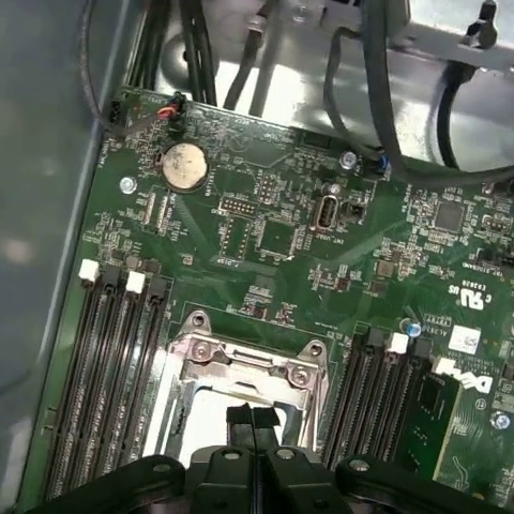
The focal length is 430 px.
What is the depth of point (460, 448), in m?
0.20
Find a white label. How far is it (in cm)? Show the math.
Location: (465, 339)
Edges: (451, 336), (477, 342)
Span in pixels = √((477 − 451)² + (342 − 336)²) = 27 px
Actual span ≈ 1.3 cm
Depth = focal length × actual span ÷ span in pixels = 430 × 1.3 ÷ 27 = 20.7 cm
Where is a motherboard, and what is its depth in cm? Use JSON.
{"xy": [257, 267], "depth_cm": 19.7}
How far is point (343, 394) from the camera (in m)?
0.20
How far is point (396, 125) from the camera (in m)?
0.21
